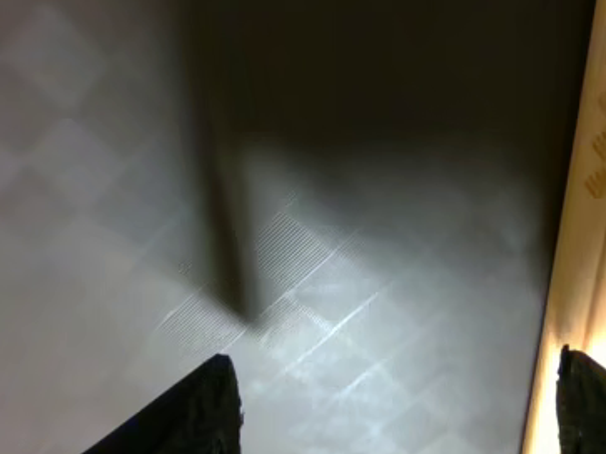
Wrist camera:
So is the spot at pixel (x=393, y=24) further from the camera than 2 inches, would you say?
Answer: Yes.
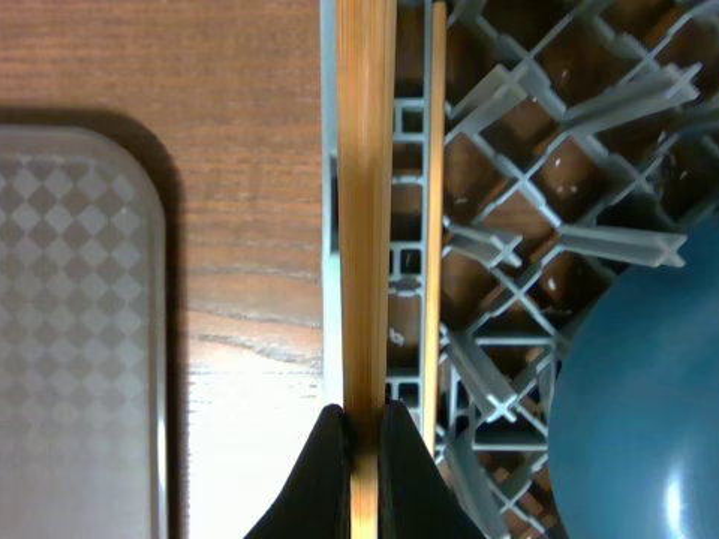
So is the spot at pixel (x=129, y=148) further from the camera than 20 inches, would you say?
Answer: No.
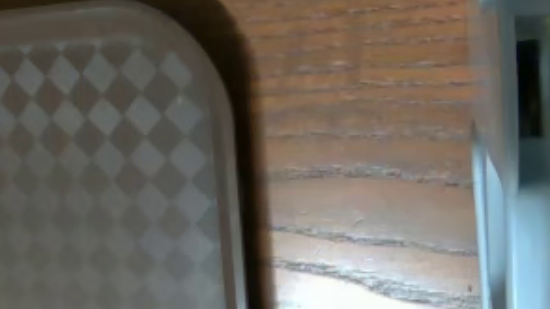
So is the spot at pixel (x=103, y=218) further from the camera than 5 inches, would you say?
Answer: Yes.
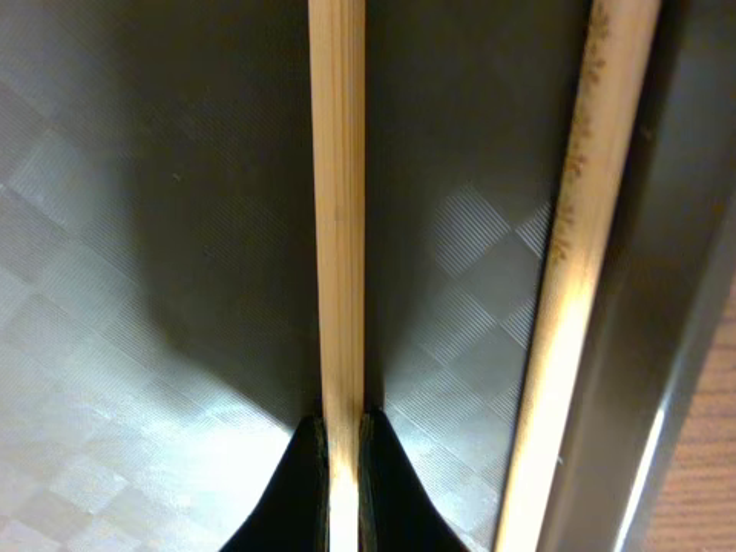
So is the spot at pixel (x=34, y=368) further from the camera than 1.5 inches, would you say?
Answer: Yes.
